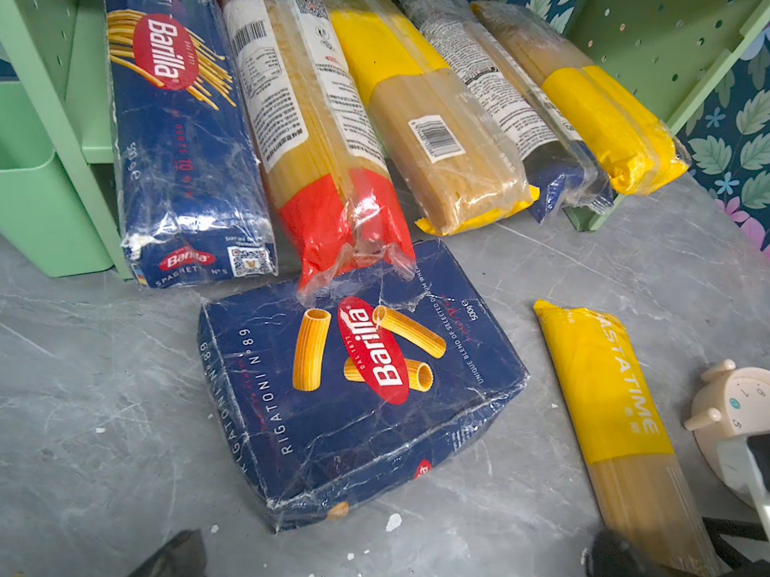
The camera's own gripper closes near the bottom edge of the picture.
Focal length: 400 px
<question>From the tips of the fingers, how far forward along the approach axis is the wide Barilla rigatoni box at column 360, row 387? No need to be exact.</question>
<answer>Roughly 16 cm.</answer>
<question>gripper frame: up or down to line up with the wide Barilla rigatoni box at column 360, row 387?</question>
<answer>The gripper should go down.</answer>
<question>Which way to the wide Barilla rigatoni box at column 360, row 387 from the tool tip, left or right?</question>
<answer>From what I can see, left.</answer>
